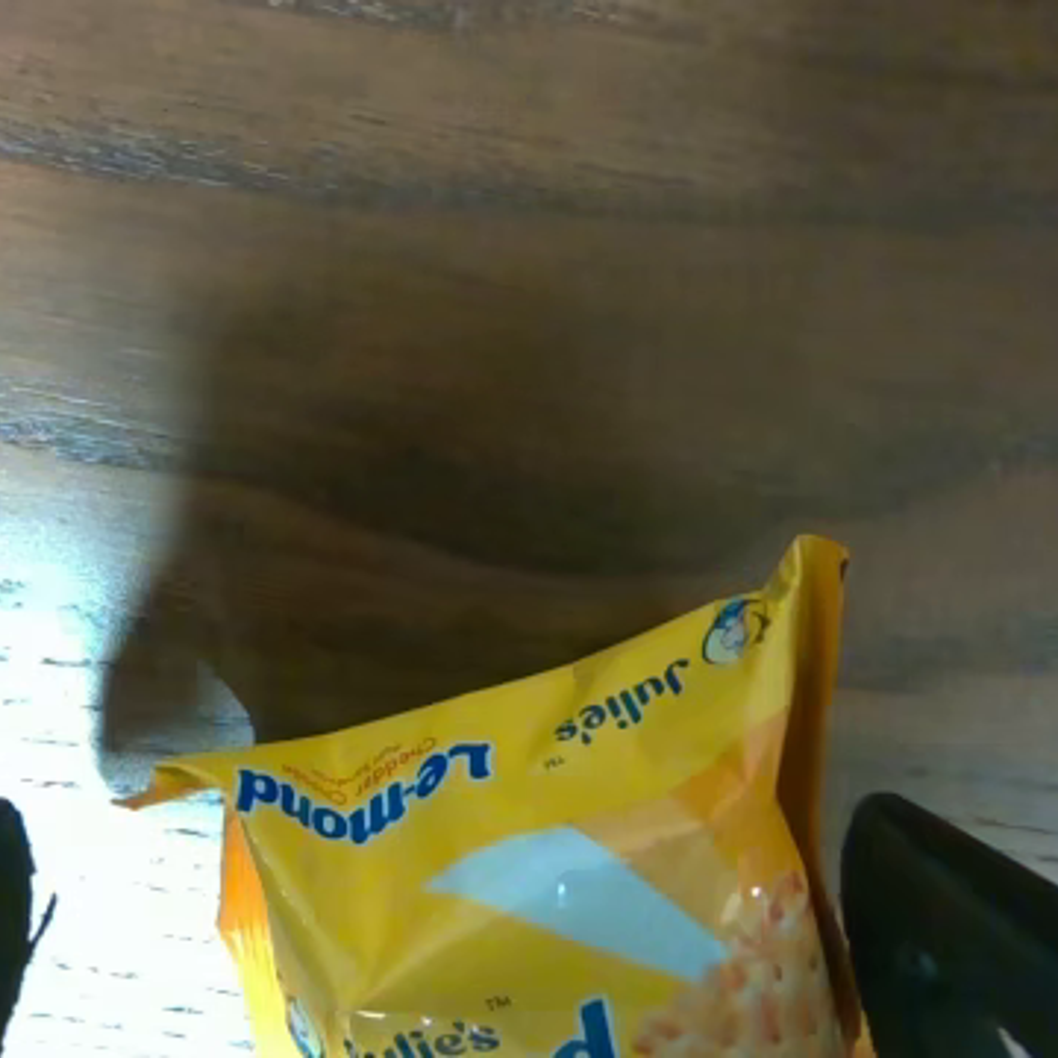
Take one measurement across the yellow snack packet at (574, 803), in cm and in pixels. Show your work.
Physical size ≈ 5.4 cm
Endpoints: (228, 813), (815, 797)
Apparent size = √((815 - 228)² + (813 - 797)²) = 587 px
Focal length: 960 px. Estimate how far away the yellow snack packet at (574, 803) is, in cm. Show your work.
Depth = focal length · physical size / apparent size = 960 · 5.4 / 587 = 8.8 cm
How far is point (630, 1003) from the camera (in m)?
0.080
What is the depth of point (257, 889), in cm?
8.9
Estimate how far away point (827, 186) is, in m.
0.100
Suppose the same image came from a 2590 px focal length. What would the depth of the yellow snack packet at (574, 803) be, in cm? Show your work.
Depth = focal length · physical size / apparent size = 2590 · 5.4 / 587 = 23.8 cm
